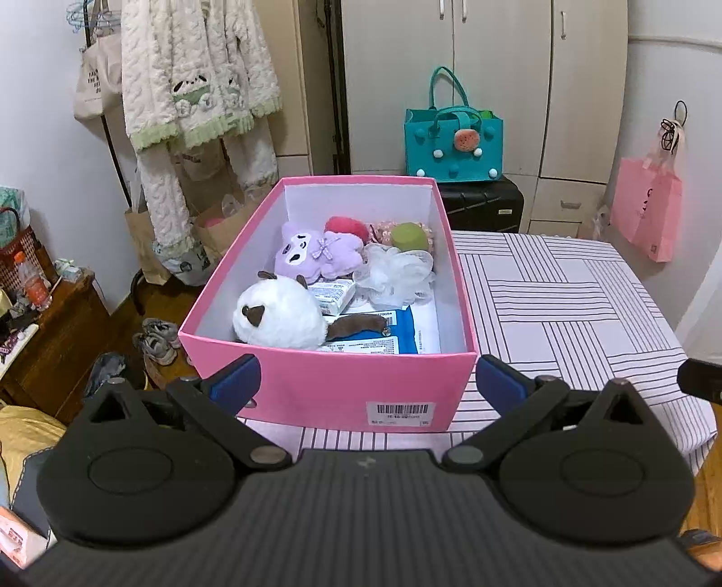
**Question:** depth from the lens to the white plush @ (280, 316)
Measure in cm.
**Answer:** about 28.2 centimetres

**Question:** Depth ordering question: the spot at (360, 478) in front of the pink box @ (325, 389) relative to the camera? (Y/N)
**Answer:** Y

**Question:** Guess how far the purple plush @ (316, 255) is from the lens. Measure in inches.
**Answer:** about 14.4 inches

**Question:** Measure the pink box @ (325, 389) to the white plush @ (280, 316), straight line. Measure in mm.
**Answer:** about 86 millimetres

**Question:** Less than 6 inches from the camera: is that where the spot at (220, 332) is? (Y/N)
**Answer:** N

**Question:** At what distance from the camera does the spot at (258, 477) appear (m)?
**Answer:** about 0.049 metres

